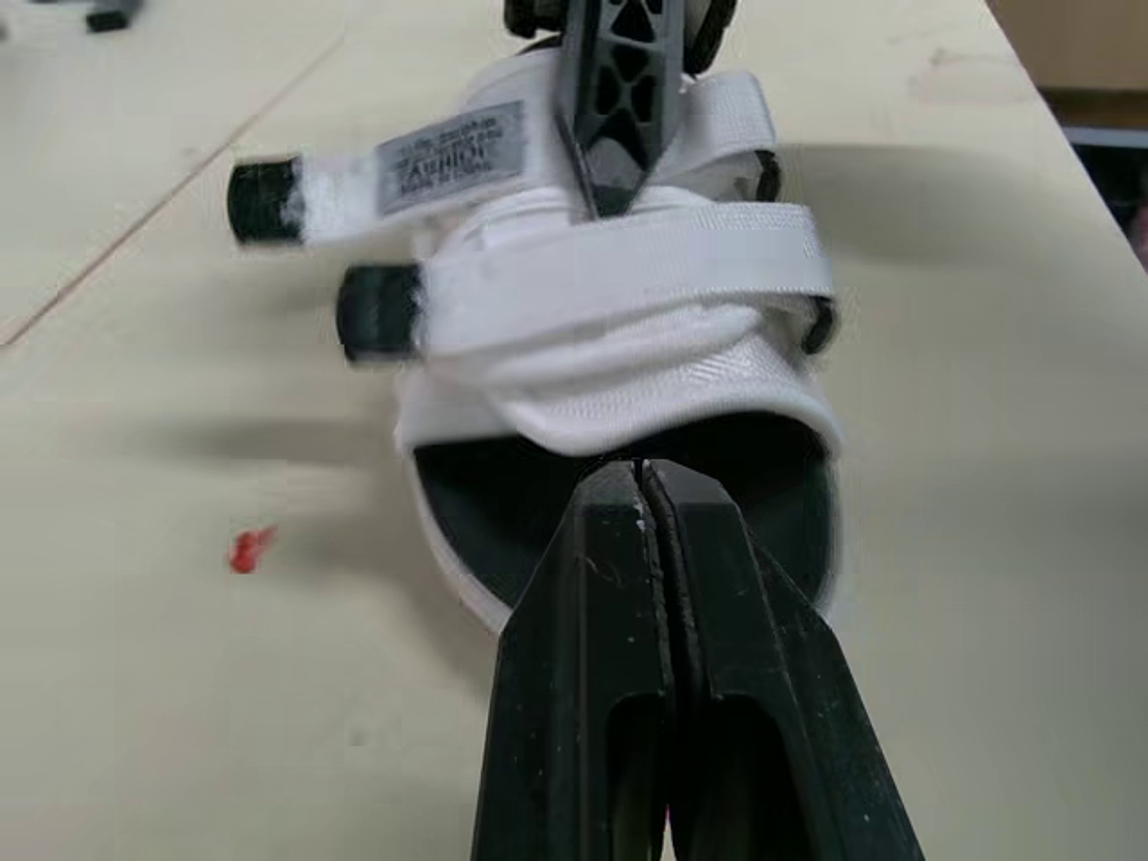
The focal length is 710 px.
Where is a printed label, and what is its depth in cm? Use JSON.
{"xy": [472, 151], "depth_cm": 14.0}
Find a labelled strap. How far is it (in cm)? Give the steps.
Position in the image: (600, 273)
Endpoints: (424, 297), (821, 254)
Size in pixels = sqrt((821 - 424)^2 + (297 - 254)^2) = 399 px
Physical size: about 7.1 cm
Depth = focal length * physical size / size in pixels = 710 * 7.1 / 399 = 12.6 cm
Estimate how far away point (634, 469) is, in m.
0.084
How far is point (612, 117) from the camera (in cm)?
13.6
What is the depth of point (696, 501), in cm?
7.5
